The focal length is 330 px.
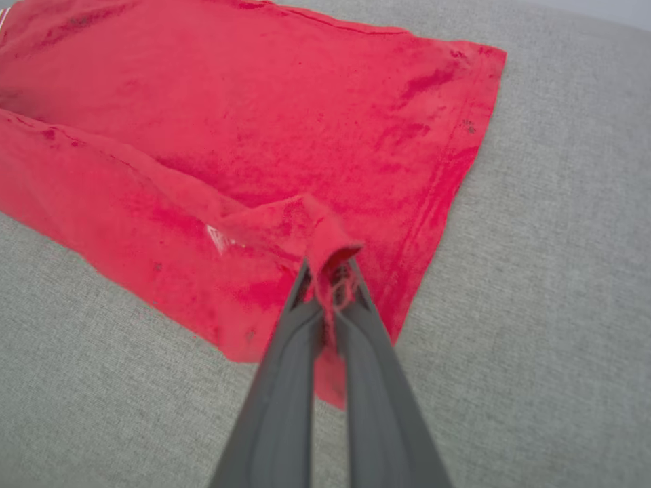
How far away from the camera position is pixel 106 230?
0.584 ft

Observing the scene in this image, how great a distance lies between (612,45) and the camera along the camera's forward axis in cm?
24.6

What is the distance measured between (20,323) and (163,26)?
0.829ft

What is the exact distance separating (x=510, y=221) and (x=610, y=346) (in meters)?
0.076

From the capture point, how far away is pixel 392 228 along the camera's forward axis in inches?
7.20

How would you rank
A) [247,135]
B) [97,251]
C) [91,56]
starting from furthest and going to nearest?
[91,56]
[247,135]
[97,251]

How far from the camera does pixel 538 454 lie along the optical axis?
0.144m

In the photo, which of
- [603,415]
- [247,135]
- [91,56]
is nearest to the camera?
[603,415]

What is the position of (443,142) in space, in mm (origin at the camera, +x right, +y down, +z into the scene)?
(72, -62, 202)

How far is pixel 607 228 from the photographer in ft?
0.587

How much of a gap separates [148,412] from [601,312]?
0.235 meters

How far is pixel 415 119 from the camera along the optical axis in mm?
210

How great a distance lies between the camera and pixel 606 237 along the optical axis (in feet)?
0.580

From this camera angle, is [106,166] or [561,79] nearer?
[106,166]

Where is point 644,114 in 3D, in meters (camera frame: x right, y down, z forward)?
(0.212, -0.086, 0.210)

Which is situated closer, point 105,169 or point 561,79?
point 105,169

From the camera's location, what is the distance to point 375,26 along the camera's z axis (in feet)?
0.813

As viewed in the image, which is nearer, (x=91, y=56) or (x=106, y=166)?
(x=106, y=166)

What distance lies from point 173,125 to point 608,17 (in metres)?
0.367

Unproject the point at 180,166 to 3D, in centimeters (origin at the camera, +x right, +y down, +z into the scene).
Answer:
(-9.2, -5.0, 20.9)

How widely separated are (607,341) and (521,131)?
0.129 metres

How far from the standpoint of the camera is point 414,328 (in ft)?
0.544

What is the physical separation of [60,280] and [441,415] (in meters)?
0.225
